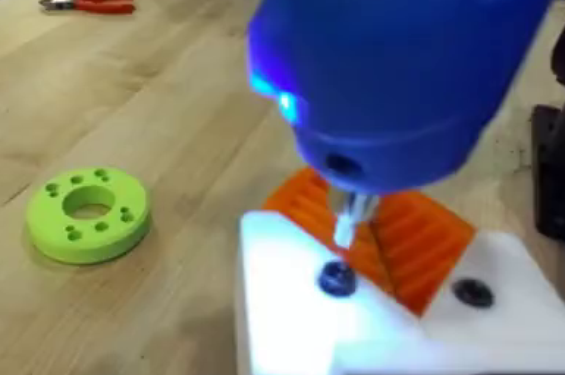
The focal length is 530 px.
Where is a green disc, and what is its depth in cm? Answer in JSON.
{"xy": [81, 239], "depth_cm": 36.5}
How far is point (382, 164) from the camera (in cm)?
9.6
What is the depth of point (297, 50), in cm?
8.7
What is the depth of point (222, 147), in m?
0.49
